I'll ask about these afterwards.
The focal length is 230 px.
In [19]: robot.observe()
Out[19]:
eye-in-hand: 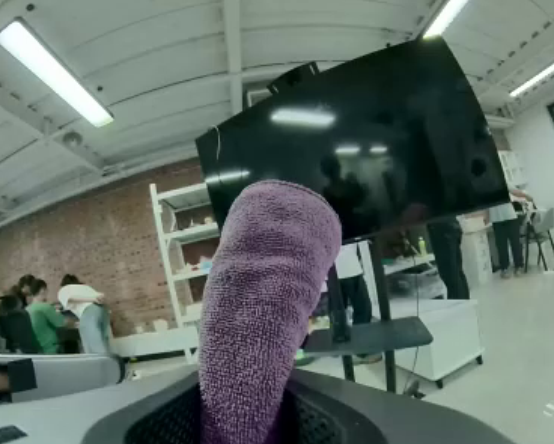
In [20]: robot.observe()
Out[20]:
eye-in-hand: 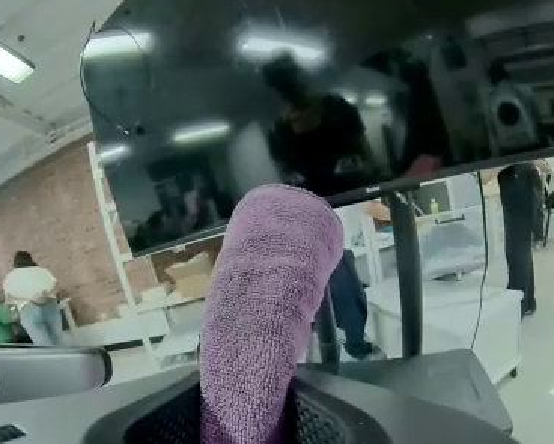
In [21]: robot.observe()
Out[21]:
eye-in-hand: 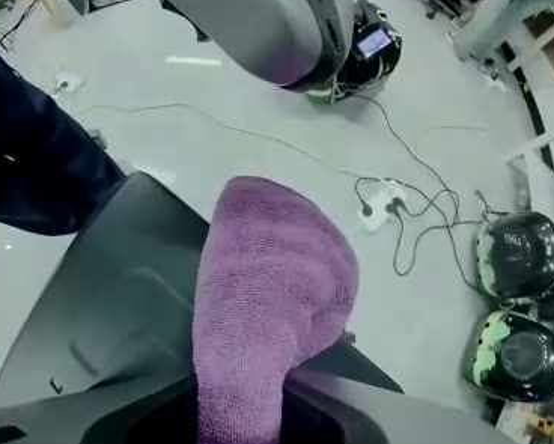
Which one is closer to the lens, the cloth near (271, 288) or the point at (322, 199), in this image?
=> The cloth near (271, 288).
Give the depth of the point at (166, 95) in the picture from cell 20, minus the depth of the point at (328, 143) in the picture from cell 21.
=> -0.431 m.
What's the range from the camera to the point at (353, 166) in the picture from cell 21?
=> 0.853 m.
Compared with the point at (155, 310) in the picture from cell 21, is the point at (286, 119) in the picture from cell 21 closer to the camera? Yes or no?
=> No.
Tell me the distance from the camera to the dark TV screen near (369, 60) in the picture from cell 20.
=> 0.312 m.
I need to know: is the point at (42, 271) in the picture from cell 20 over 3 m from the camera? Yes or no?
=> No.
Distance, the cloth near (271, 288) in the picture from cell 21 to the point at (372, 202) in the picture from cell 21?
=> 0.800 m.
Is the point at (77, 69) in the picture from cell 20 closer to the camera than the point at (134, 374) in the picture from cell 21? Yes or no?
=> No.
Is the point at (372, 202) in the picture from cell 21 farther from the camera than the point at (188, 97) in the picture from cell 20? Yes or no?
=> Yes.
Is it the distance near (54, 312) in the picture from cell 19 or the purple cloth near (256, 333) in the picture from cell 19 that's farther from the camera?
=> The distance.
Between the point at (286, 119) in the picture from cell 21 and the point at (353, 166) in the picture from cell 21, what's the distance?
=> 0.305 m.
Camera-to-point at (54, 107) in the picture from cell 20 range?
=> 1.731 m.
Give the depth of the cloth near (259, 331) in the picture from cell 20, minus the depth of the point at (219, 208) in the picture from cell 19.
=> -1.013 m.
